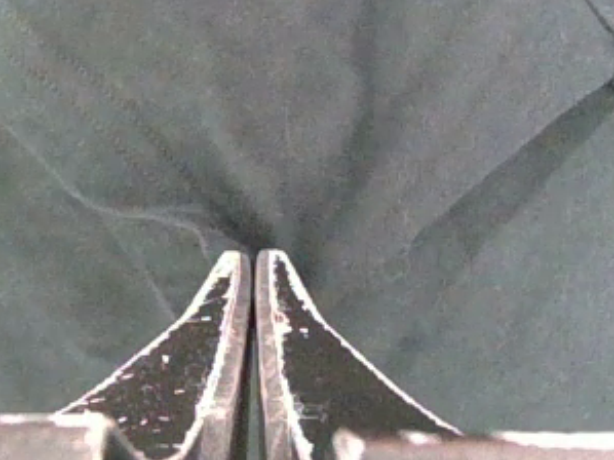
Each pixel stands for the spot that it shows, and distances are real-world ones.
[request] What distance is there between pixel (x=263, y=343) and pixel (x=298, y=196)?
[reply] 8.4 cm
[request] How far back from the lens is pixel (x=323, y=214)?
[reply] 18.7 cm
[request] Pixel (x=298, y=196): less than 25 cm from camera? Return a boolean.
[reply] true
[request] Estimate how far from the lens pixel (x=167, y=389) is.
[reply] 8.7 cm
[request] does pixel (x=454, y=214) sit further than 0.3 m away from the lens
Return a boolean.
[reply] false
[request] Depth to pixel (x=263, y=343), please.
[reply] 10.3 cm
